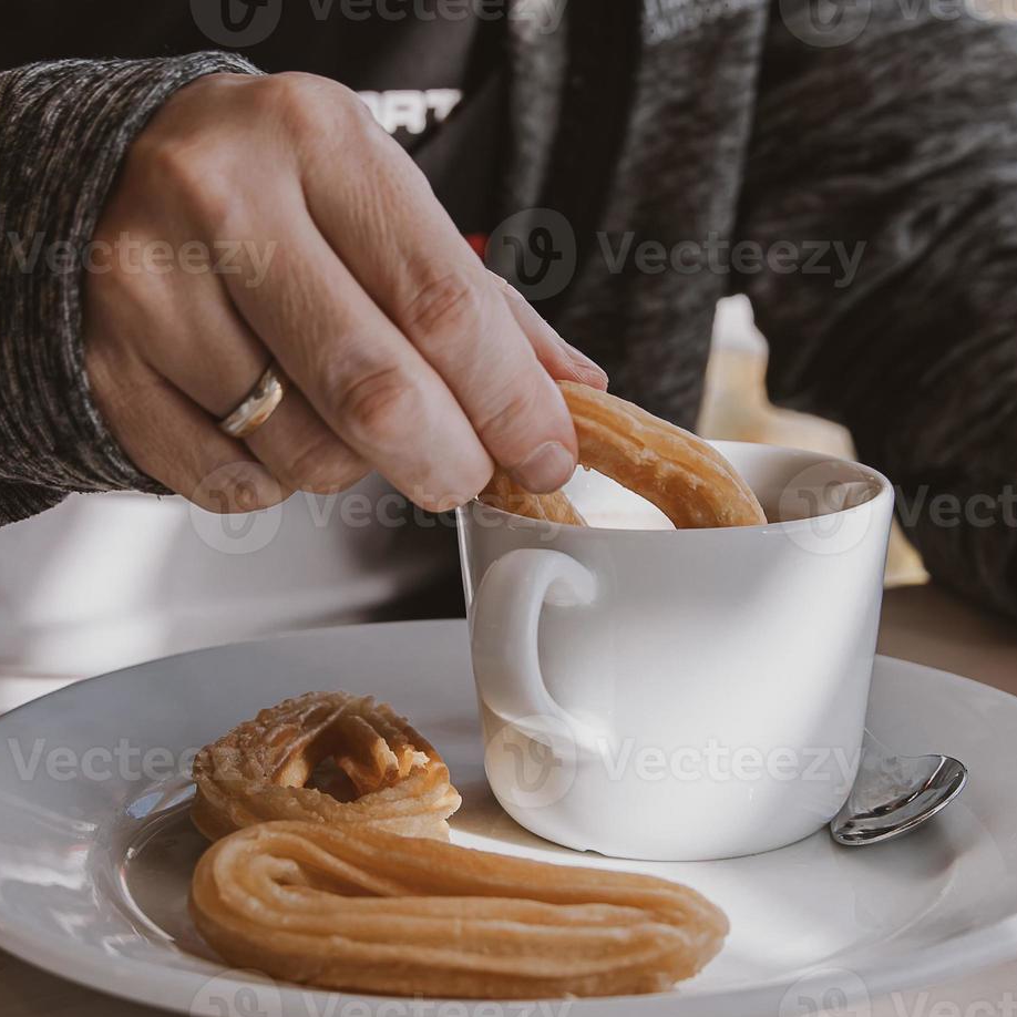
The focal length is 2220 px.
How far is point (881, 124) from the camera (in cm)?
82.5
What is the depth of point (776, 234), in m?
0.855
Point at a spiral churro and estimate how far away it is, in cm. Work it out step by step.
Location: (443, 915)
Endpoints: (188, 895), (717, 944)
Span in pixels = sqrt((717 - 188)^2 + (944 - 895)^2) = 531 px
Actual span: about 10.2 cm
Distance = focal length * actual span / span in pixels = 2220 * 10.2 / 531 = 42.6 cm
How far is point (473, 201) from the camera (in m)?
0.800
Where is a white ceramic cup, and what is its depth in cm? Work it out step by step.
Location: (680, 659)
Endpoints: (485, 751), (883, 565)
Span in pixels = sqrt((883 - 485)^2 + (751 - 565)^2) = 439 px
Actual span: about 9.6 cm
Distance = focal length * actual span / span in pixels = 2220 * 9.6 / 439 = 48.5 cm
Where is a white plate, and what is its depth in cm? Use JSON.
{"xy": [797, 915], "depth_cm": 46.6}
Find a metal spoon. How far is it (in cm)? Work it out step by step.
Location: (895, 797)
Endpoints: (829, 831), (963, 763)
Span in pixels = sqrt((963 - 829)^2 + (831 - 763)^2) = 150 px
Actual span: about 3.4 cm
Distance = focal length * actual span / span in pixels = 2220 * 3.4 / 150 = 50.3 cm
